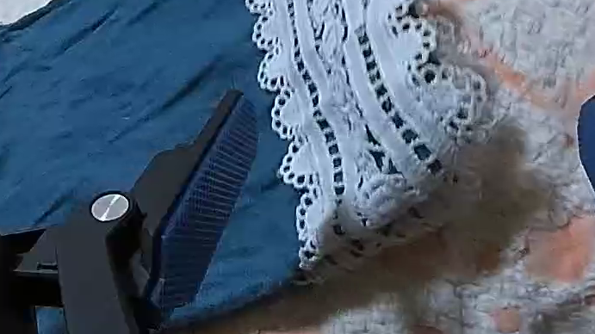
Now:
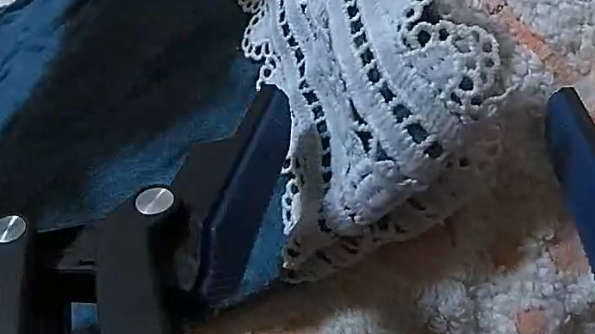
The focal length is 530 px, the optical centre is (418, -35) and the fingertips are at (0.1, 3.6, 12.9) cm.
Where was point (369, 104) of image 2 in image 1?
[383, 130]
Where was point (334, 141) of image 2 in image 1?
[346, 161]
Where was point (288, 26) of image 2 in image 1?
[303, 63]
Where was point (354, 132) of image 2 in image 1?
[368, 151]
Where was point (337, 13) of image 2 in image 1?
[354, 54]
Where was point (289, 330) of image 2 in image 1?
[293, 329]
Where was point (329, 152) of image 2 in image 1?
[341, 170]
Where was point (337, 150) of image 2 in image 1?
[350, 167]
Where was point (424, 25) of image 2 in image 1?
[430, 67]
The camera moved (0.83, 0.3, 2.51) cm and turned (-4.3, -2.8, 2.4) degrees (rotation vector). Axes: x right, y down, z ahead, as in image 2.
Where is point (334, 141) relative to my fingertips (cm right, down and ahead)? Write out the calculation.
Same point in image 1: (346, 161)
Lens distortion: small
With the camera's turn undone = (346, 161) rotated by (4.3, 2.8, -2.4) degrees = (381, 118)
Shift in x = 381 - 334 = 47 px
Pixels from centre = 381 - 418 = -37 px
Depth = (focal length * move right - pixels from centre * move ahead) / shift = (530 * 0.83 - (-37) * 2.51) / 47 = (439.9 - (-92.87)) / 47 = 532.77 / 47 = 11.3 cm
Right of the camera ~ -1.9 cm
Down from the camera ~ 3.9 cm
Offset = (right, down, depth) - fingertips = (-1.9, 3.9, 11.3) - (0.1, 3.6, 12.9) = (-2.0, 0.3, -1.6) cm
Between the fingers? yes
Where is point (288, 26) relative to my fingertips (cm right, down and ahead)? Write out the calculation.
Same point in image 1: (303, 63)
Lens distortion: small
With the camera's turn undone = (303, 63) rotated by (4.3, 2.8, -2.4) degrees = (334, 26)
Shift in x = 334 - 288 = 46 px
Pixels from centre = 334 - 418 = -84 px
Depth = (focal length * move right - pixels from centre * move ahead) / shift = (530 * 0.83 - (-84) * 2.51) / 46 = (439.9 - (-210.84)) / 46 = 650.74 / 46 = 14.1 cm
Right of the camera = (x - centre x) * depth / focal length = (288 - 418) * 14.1 / 530 = -3.5 cm
Down from the camera = (y - centre y) * depth / focal length = (26 - (-35)) * 14.1 / 530 = 1.6 cm
Offset = (right, down, depth) - fingertips = (-3.5, 1.6, 14.1) - (0.1, 3.6, 12.9) = (-3.6, -2.0, 1.2) cm
Between the fingers? no
